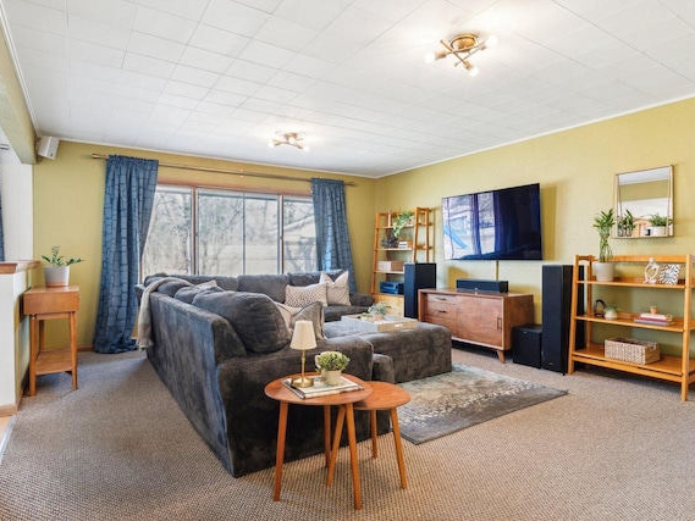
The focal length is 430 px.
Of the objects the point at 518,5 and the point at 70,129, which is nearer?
the point at 518,5

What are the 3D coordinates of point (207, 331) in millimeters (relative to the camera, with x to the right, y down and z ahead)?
(-745, 377, 2326)

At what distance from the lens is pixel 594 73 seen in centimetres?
320

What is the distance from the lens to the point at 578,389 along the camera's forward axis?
3.60 m

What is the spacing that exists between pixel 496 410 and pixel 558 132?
10.5 ft

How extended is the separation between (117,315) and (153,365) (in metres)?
1.24

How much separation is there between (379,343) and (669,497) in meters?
2.14

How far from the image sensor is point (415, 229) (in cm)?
634

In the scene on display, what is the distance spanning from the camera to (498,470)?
7.42ft

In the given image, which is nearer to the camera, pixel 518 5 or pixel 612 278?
pixel 518 5

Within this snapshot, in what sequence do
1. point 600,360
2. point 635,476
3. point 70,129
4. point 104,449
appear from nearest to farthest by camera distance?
1. point 635,476
2. point 104,449
3. point 600,360
4. point 70,129

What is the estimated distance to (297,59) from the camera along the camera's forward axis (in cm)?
306

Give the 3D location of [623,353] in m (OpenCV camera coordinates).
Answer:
(2.44, 0.82, 3.72)

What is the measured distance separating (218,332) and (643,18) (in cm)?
299

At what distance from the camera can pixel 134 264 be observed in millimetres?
5427

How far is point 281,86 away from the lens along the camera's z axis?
3.55 m

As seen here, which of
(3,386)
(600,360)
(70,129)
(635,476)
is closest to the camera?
(635,476)

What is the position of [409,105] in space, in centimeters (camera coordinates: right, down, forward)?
(58, -143, 395)

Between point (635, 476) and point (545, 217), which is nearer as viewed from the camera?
point (635, 476)

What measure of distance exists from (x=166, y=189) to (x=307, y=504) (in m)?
4.96

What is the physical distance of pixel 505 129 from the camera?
468 centimetres

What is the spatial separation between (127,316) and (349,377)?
4.07 meters

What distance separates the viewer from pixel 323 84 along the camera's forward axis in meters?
3.51
